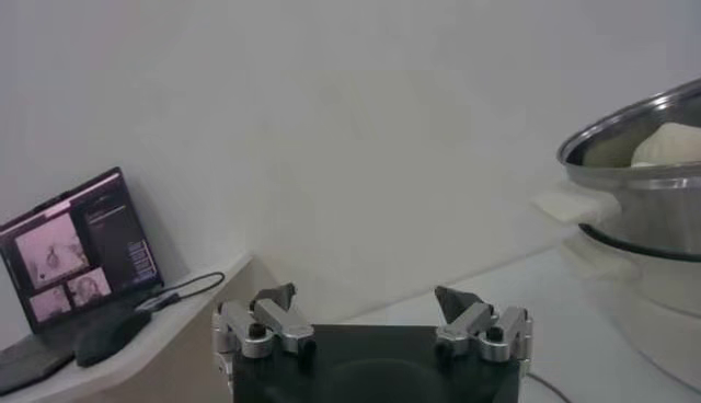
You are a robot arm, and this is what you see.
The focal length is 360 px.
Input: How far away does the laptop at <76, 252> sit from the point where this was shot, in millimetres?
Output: Somewhere near 744 millimetres.
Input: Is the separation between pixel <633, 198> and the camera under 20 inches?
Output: Yes
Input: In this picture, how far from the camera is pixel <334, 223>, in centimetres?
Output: About 68 centimetres.
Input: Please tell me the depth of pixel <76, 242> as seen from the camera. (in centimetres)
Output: Roughly 74 centimetres.
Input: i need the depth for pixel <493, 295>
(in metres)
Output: The depth is 0.58 metres.
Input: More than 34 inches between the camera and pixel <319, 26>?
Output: No
